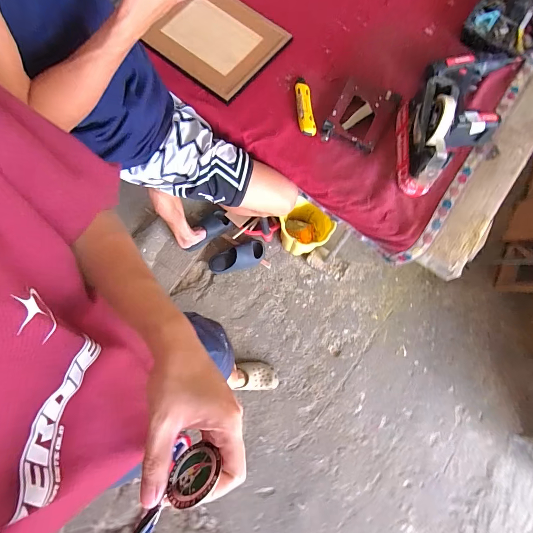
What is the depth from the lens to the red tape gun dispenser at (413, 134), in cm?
63.8
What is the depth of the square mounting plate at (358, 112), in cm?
69.5
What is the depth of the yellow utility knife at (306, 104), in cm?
70.1
